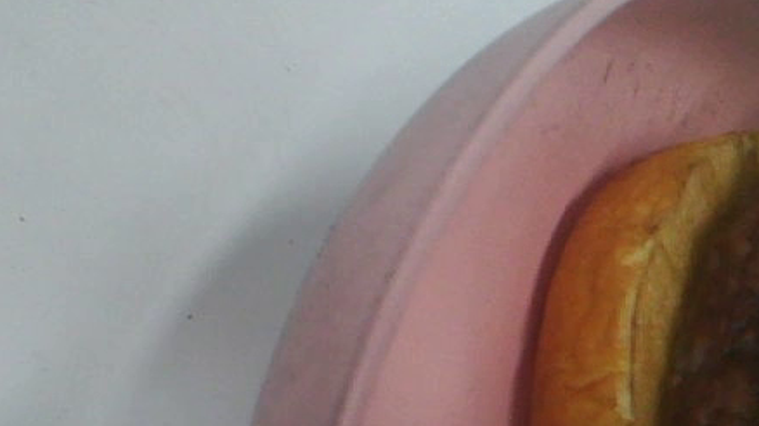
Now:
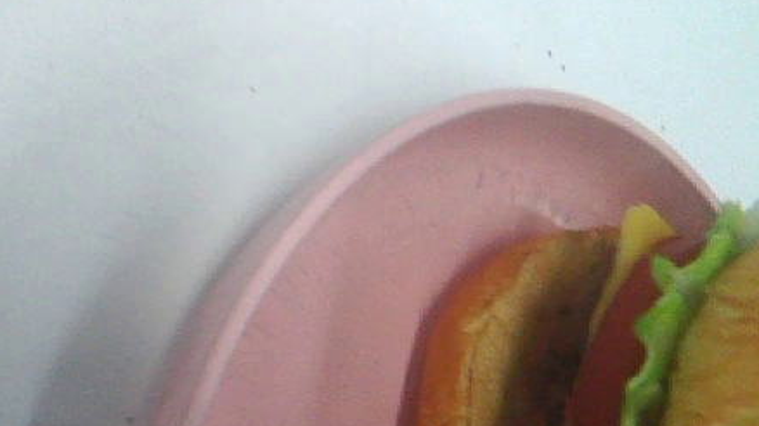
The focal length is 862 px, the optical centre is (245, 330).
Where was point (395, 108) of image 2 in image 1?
[371, 130]
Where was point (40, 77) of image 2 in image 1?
out of view
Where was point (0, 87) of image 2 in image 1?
out of view
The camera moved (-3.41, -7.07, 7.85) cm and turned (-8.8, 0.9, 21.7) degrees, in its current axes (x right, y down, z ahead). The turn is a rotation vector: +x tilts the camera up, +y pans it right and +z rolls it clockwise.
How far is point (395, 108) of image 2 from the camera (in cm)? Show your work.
Same point in image 1: (371, 130)
Lens distortion: small
With the camera's turn undone = (371, 130) rotated by (8.8, -0.9, -21.7) degrees = (251, -45)
Shift in y = -45 - 108 = -153 px
Pixels from centre = -45 - 330 = -375 px
Depth = (focal length * move down - pixels from centre * move ahead) / shift = (862 * (-7.07) - (-375) * 7.85) / (-153) = (-6094.34 - (-2943.75)) / (-153) = -3150.59 / (-153) = 20.6 cm
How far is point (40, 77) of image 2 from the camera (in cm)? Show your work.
Same point in image 1: out of view, so can't triangulate
Depth by eye ~ 15.9 cm
